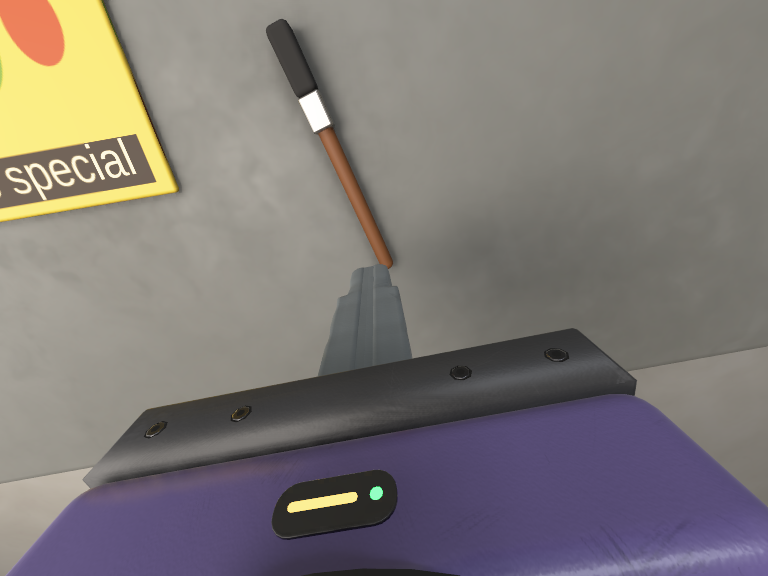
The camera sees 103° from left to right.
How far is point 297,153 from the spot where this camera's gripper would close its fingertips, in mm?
133

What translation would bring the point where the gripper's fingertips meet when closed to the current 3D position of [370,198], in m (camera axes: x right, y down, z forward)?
(-0.005, -0.072, 0.070)

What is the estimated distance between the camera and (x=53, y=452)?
0.362 m

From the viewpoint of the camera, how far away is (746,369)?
4.195ft

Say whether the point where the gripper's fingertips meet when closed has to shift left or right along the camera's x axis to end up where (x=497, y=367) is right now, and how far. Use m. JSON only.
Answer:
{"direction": "right", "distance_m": 0.031}

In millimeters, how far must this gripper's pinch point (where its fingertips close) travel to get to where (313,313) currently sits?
131

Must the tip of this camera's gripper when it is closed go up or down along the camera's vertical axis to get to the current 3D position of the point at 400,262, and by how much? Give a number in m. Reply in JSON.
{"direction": "up", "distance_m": 0.021}

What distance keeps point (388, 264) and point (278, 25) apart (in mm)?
178

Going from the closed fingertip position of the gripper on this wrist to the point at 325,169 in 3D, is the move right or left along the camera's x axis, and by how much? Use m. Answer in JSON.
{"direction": "left", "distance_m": 0.040}

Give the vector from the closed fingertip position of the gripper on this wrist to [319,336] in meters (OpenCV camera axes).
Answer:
(-0.058, 0.051, 0.122)

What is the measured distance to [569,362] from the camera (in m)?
0.063

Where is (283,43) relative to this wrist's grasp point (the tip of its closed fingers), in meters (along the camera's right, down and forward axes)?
(-0.058, -0.155, 0.012)

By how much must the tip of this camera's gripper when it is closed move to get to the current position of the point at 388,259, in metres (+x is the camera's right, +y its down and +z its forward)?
(0.010, -0.023, 0.081)

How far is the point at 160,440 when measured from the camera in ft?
0.222

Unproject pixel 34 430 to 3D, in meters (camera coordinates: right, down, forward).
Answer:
(-0.396, 0.161, 0.348)

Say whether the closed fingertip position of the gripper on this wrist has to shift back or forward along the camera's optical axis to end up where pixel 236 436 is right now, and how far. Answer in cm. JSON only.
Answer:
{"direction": "back", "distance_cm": 12.2}

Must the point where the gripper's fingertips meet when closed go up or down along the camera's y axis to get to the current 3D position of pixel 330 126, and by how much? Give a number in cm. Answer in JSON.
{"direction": "up", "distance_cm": 11.4}

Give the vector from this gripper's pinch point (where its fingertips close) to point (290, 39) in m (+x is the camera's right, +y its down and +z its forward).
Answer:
(-0.054, -0.158, 0.012)
